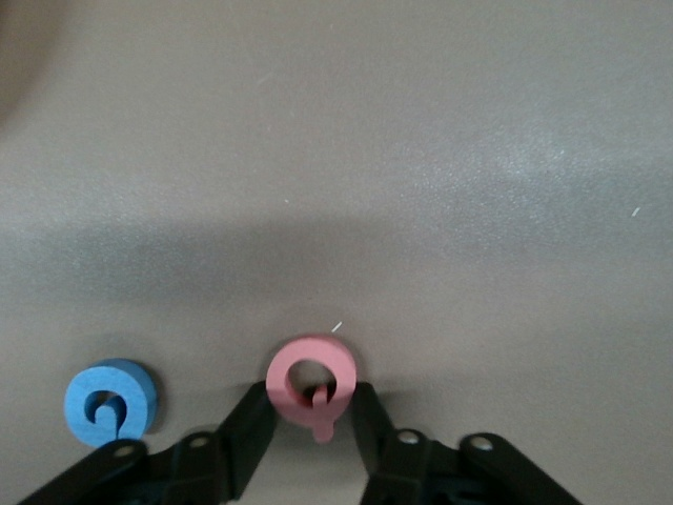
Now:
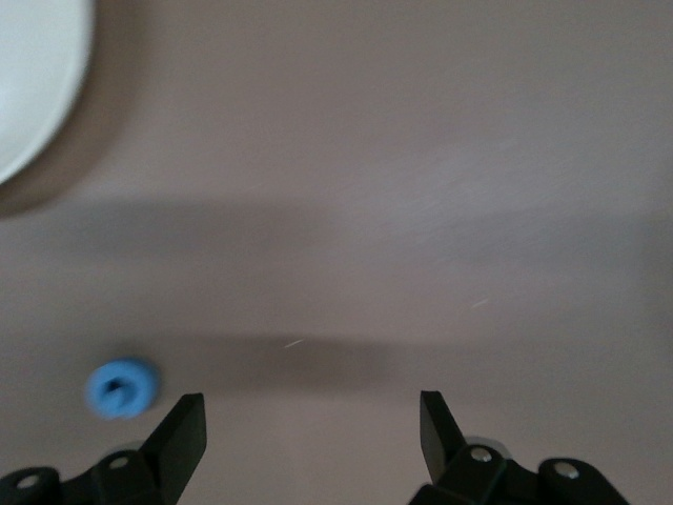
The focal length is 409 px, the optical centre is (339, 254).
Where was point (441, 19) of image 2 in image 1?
out of view
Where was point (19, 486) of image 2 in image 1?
on the gripper
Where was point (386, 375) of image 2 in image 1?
[504, 341]
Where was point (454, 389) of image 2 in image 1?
[616, 352]
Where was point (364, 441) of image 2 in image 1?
hidden
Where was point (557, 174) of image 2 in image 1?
out of view
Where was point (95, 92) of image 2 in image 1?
out of view
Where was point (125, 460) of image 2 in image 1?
on the gripper
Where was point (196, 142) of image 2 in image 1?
[173, 25]
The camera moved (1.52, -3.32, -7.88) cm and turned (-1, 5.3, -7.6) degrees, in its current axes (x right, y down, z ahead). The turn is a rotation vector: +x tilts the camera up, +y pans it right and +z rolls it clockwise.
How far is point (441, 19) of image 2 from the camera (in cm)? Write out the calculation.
Match in image 1: out of view, so can't triangulate
Estimated depth: about 21.9 cm
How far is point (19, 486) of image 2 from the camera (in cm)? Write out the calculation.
Match in image 1: it moves with the camera, so can't triangulate
Estimated depth: about 9.5 cm
